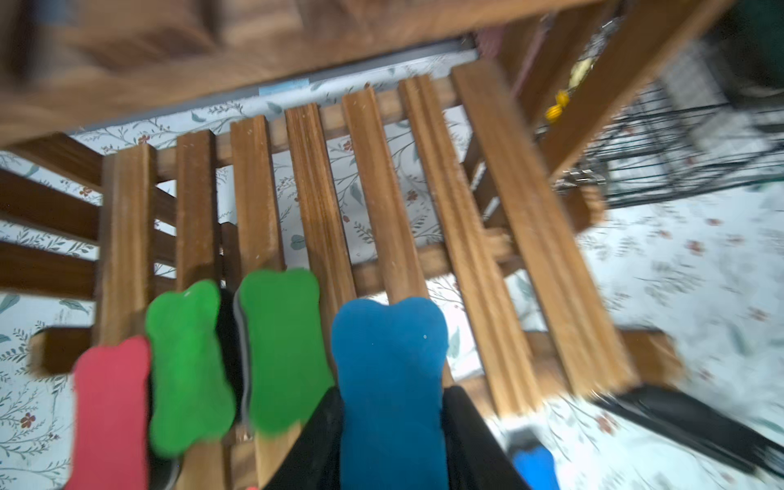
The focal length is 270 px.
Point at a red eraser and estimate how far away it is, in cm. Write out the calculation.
Location: (110, 370)
Opposite edges: (76, 412), (147, 413)
Apparent size = sqrt((147 - 76)^2 + (413 - 412)^2) = 71 px
Actual size ≈ 3.5 cm
Distance = focal length * actual size / apparent size = 270 * 3.5 / 71 = 13.3 cm
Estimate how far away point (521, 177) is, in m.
0.173
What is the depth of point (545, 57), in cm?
15.6
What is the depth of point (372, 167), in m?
0.177
